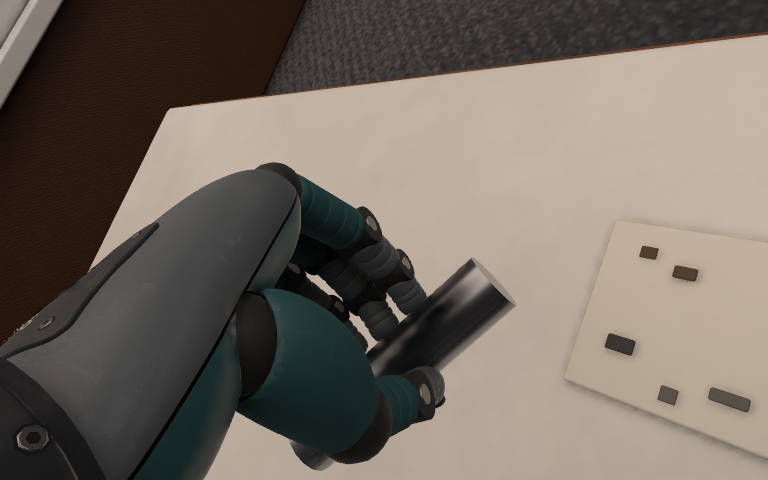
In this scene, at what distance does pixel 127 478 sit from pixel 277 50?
2.782 m

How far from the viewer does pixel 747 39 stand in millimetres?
357

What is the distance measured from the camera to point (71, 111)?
6.170 ft

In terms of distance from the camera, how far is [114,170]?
202.7 centimetres

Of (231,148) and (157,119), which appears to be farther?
(157,119)

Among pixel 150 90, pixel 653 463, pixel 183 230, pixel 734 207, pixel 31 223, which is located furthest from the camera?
pixel 150 90

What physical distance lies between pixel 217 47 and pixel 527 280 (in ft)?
7.748

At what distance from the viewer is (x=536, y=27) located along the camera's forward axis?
1.610 metres

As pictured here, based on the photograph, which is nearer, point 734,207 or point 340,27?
point 734,207

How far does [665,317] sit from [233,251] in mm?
314

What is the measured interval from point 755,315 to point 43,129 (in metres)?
2.244

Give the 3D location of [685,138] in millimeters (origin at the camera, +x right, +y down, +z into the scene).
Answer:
(231, -78, 355)

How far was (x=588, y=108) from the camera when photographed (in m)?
0.413

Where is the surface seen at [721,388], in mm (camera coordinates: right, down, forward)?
(207, 91, 283)

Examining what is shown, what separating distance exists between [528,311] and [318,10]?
2609mm

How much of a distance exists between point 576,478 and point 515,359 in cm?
9.0

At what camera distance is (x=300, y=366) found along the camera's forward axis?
3.85 inches

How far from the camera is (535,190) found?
413 mm

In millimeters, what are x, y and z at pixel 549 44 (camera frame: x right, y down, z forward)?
(554, -654, 1549)

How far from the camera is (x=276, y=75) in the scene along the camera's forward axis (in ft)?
8.424

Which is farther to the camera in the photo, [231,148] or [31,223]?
[31,223]

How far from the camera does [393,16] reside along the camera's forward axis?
6.991 ft

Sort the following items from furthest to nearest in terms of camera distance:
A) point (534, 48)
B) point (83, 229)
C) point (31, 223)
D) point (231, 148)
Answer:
point (83, 229) > point (31, 223) > point (534, 48) > point (231, 148)
